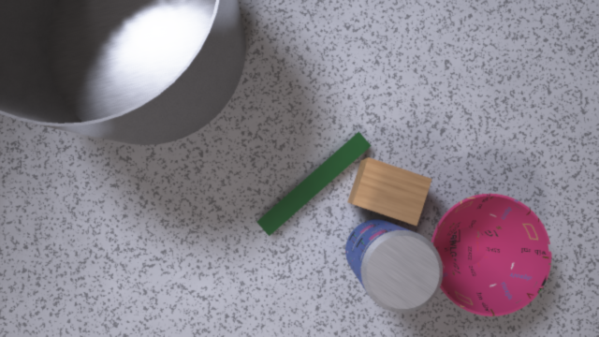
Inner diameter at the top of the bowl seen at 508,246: 11 cm
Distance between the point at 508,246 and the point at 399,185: 14 cm
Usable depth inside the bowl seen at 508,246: 6 cm
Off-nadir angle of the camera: 2 degrees
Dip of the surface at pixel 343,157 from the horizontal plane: 0 degrees
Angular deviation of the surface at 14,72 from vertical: 1 degree
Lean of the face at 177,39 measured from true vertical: 90 degrees
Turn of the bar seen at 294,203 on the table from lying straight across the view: 41 degrees
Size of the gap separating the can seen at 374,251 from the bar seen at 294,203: 5 cm
